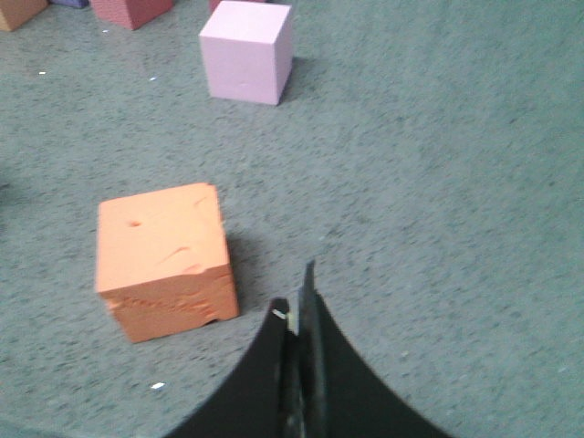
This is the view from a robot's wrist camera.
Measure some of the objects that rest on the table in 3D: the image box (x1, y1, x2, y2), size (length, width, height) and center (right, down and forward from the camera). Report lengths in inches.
orange cube: [96, 183, 238, 342]; [2.5, 2.4, 2.4]; [-2.7, 1.0, 10.2] in

